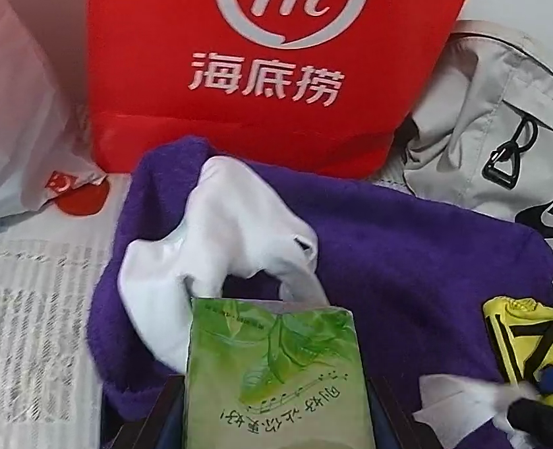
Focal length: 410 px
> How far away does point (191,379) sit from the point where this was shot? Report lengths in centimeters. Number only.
10.1
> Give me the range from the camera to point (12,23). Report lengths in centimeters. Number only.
17.5
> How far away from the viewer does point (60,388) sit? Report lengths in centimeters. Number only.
17.5
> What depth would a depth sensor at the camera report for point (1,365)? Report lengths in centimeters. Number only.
17.2
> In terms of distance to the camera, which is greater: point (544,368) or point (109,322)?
point (544,368)
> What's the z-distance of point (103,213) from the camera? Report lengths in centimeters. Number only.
25.8
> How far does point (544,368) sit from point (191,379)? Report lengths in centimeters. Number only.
25.1
